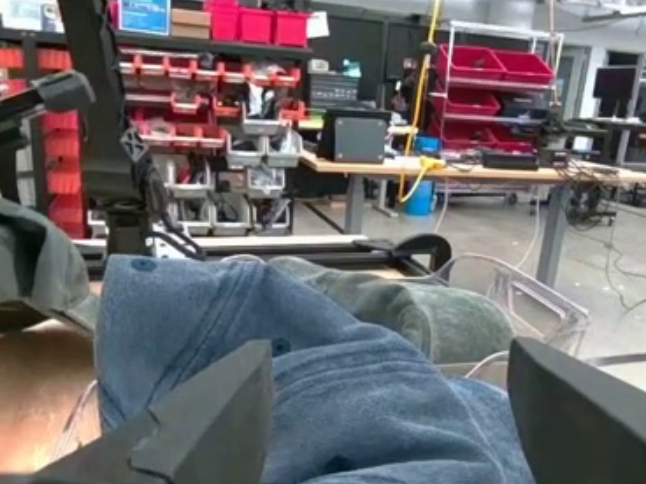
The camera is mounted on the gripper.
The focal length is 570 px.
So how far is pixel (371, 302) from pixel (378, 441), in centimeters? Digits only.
20

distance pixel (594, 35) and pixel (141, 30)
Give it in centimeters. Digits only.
456

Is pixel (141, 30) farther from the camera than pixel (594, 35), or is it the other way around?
pixel (594, 35)

